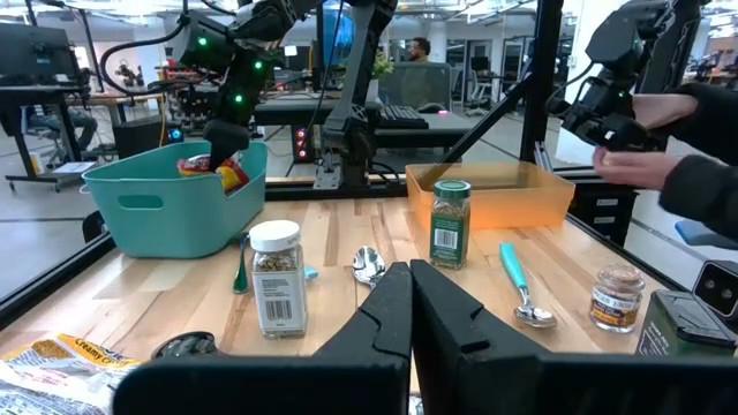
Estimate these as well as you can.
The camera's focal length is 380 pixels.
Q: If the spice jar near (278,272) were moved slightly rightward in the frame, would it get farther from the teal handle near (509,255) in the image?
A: no
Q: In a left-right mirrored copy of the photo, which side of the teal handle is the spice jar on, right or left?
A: right
